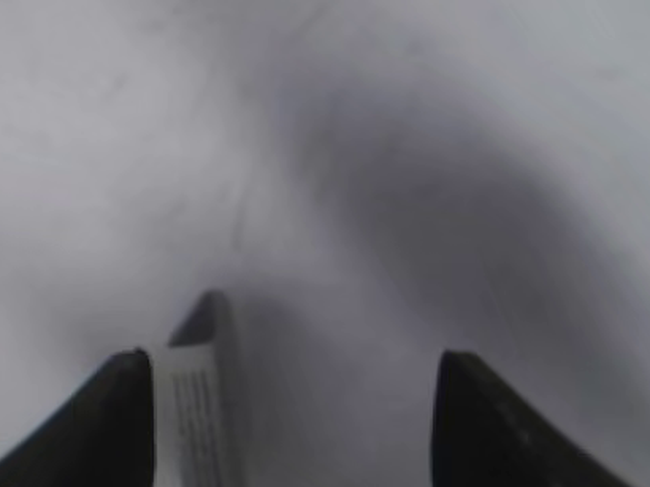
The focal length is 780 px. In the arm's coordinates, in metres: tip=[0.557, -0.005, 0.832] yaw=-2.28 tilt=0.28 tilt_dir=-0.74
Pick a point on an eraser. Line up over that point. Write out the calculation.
Eraser: at (205, 459)
Spot straight below the gripper: (283, 308)
Offset right in the picture: about -0.017 m
Offset up in the picture: about -0.031 m
Picture right, in the arm's axes = (cos(yaw), sin(yaw)) = (cos(-2.28), sin(-2.28)) = (-0.651, -0.759)
Picture up, in the arm's axes = (-sin(yaw), cos(yaw)) = (0.759, -0.651)
Move = offset right * picture right + offset up * picture up = -0.017 * (-0.651, -0.759) + (-0.031) * (0.759, -0.651) = (-0.012, 0.033) m
New position = tip + move = (0.557, -0.005) + (-0.012, 0.033) = (0.545, 0.028) m
Distance to move = sqrt((-0.012)^2 + 0.033^2) = 0.035 m
Already lined up (within 0.02 m)? 0.035 >= 0.02, so no
